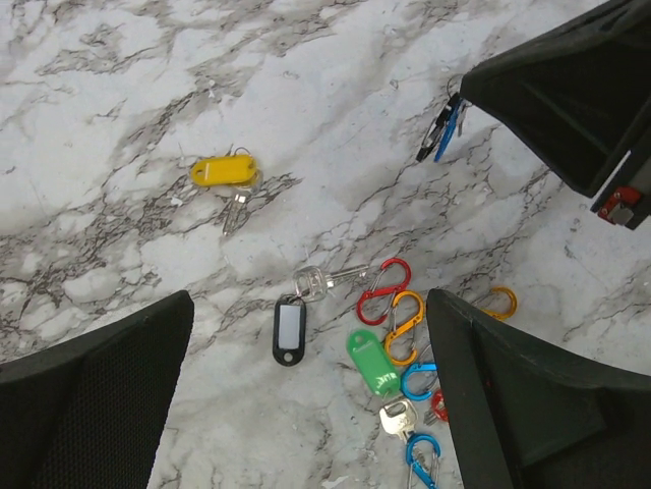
Which way should the wrist shift in the image, right or left, to go from hovering above the bare silver key near <399, 417> to hovering above the yellow-tagged key near <236, 168>?
left
Suppose the yellow-tagged key near <236, 168> is rotated so it points at the bare silver key near <399, 417>. Does it then point left or right in the camera's view?
right
